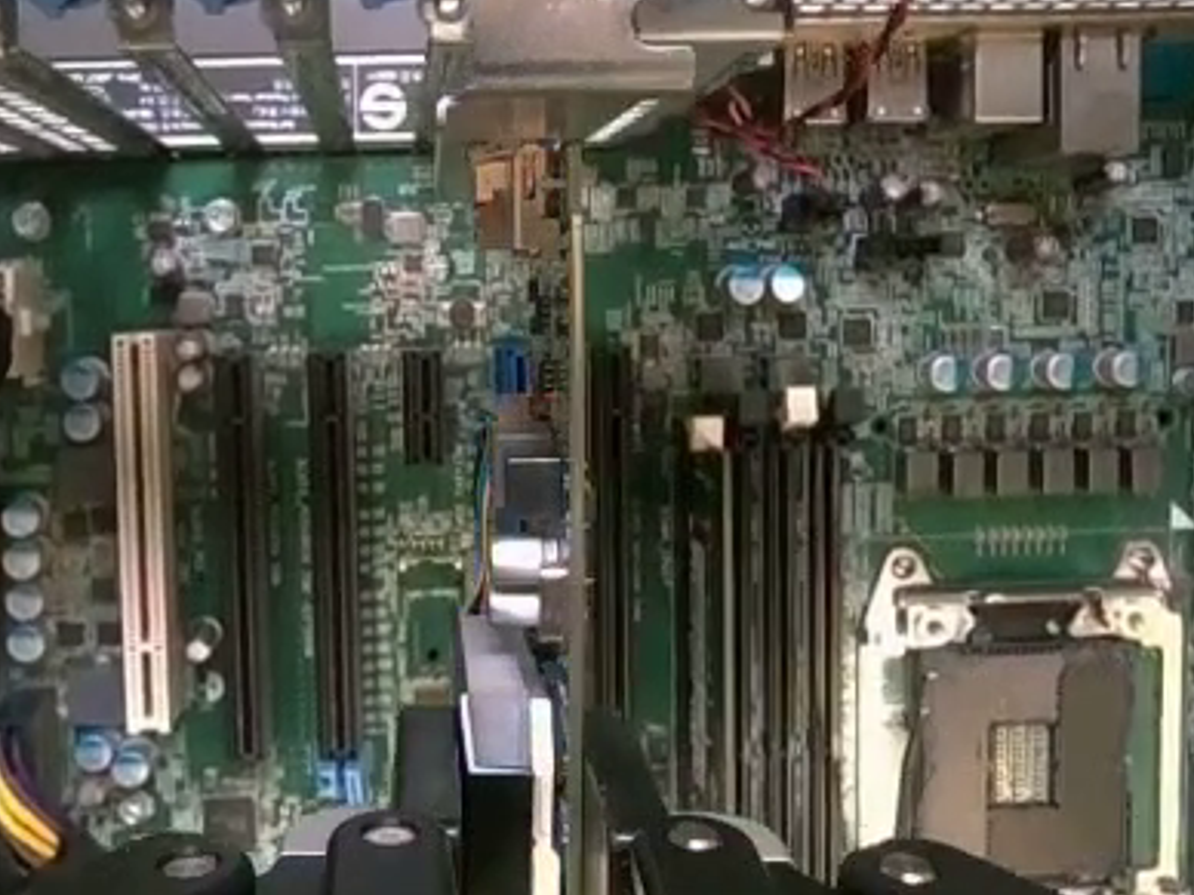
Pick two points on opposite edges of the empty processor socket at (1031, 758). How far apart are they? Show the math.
Real span: about 5.0 cm
Edges: (916, 754), (1128, 763)
Span in pixels = sqrt((1128 - 916)^2 + (763 - 754)^2) = 212 px
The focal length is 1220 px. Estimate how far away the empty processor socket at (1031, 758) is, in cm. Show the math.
Depth = focal length * real span / span in pixels = 1220 * 5.0 / 212 = 28.8 cm
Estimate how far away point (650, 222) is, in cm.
27.0
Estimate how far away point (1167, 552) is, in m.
0.28
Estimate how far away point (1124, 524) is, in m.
0.28
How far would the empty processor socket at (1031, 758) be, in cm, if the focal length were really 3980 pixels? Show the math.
Depth = focal length * real span / span in pixels = 3980 * 5.0 / 212 = 93.9 cm
